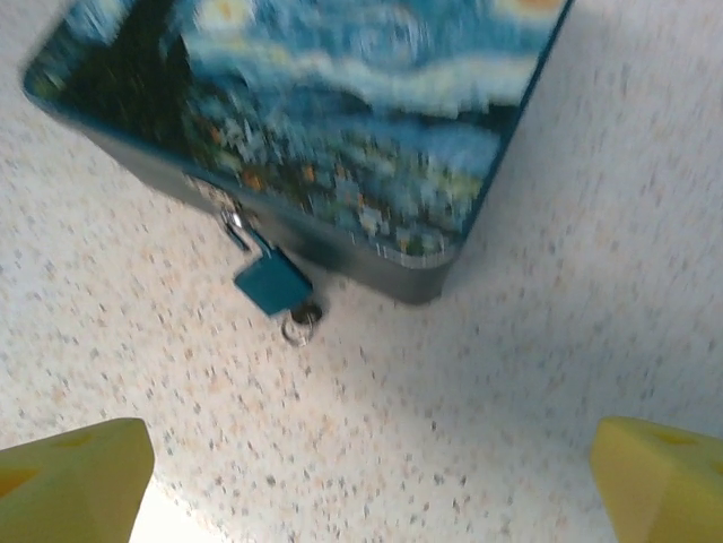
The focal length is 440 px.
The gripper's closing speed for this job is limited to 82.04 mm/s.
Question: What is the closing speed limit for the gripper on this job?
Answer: 82.04 mm/s

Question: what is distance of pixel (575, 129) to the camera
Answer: 21.8 cm

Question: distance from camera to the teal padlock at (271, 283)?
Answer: 18.7 cm

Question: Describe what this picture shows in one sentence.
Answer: A box with a swirling blue painted lid and an open teal padlock hanging from its front sits on a pale speckled surface, with two yellow gripper fingers at the bottom corners.

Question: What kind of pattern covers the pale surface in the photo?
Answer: Small scattered speckles

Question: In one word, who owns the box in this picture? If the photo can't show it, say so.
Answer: Unknown

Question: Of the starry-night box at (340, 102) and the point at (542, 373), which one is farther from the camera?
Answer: the point at (542, 373)

